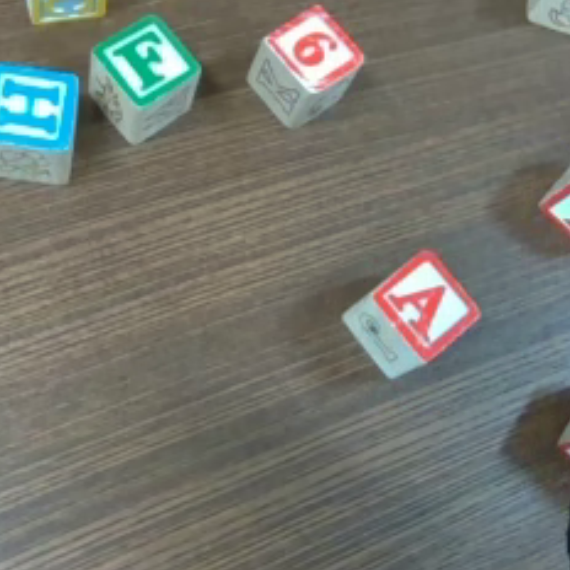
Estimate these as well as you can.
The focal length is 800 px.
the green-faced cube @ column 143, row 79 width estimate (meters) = 0.04
